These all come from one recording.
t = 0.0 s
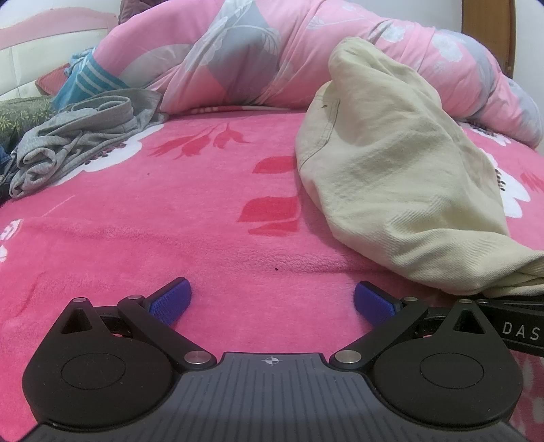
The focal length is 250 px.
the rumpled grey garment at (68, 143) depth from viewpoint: 28.8 cm.
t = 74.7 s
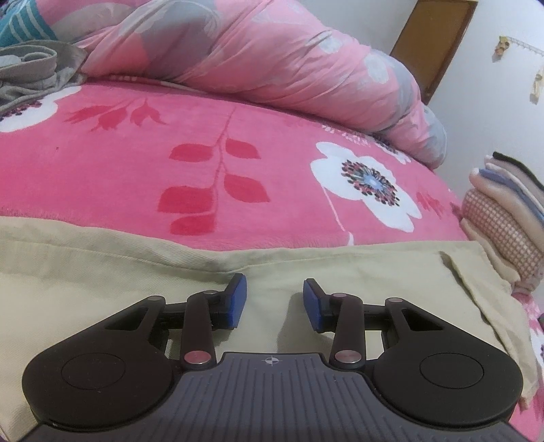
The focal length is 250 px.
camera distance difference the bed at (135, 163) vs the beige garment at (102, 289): 10.7 cm.
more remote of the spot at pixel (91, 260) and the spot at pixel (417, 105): The spot at pixel (417, 105).
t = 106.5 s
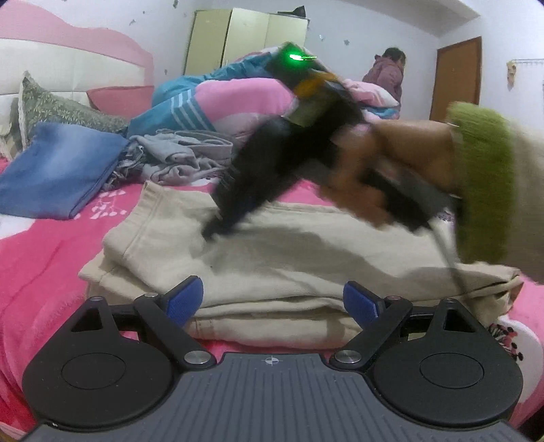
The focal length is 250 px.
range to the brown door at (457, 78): 174.9 cm.
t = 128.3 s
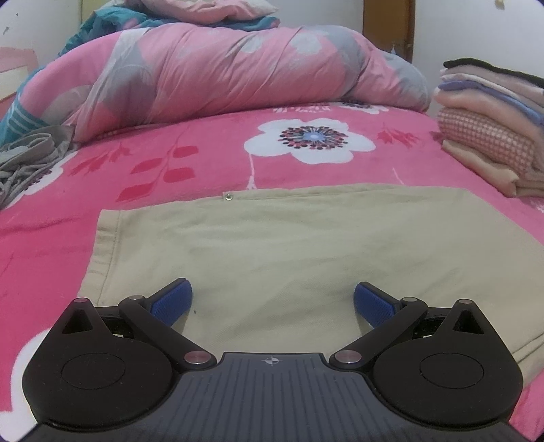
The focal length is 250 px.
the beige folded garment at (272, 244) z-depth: 17.5 cm.
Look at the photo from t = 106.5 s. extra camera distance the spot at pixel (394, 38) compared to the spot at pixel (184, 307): 193.5 cm.
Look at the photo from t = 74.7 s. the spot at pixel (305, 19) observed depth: 39.1 cm.
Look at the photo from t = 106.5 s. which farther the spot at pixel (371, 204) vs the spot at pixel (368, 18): The spot at pixel (368, 18).
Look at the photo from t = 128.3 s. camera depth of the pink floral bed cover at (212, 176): 33.1 cm.
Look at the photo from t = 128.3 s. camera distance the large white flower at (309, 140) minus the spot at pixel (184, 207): 23.3 cm.
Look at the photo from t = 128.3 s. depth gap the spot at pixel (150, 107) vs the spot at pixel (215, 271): 32.8 cm.
